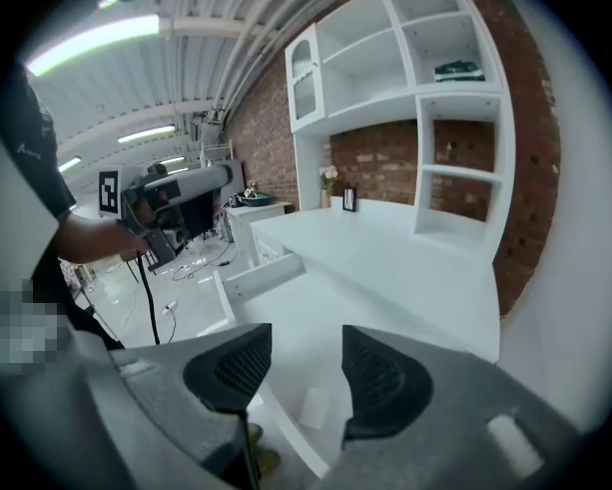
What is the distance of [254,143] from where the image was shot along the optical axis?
2101mm

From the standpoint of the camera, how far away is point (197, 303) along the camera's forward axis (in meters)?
1.36

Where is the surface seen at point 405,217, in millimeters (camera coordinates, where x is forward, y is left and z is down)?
(707, -525, -147)

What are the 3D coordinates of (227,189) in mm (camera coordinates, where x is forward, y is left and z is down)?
(2630, 1511, -1070)

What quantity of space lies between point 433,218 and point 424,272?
0.46 metres

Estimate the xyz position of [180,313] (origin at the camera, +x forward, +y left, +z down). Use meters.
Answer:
(1.203, 1.292, 0.693)

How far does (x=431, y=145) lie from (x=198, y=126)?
4.92m

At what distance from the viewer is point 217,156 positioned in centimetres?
314.5

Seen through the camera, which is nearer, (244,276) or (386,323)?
(386,323)

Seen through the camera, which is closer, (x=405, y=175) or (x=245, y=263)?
(x=405, y=175)

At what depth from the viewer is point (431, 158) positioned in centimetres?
46.1

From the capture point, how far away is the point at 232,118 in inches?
102.66

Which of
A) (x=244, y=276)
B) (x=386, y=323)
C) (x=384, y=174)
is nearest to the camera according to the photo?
(x=386, y=323)

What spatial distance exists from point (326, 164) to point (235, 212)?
1031 mm

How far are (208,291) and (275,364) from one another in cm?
171.4

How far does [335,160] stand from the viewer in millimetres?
1054

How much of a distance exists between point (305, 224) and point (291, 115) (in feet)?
2.37

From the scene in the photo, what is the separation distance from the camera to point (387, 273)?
0.34 metres

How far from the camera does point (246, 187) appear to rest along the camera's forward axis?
287.4 centimetres

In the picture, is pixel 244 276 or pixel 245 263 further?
pixel 245 263

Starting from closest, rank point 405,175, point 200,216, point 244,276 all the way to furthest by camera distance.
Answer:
1. point 200,216
2. point 244,276
3. point 405,175

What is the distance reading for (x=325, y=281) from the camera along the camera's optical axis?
1.545ft

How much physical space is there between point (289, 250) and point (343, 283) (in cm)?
26.9
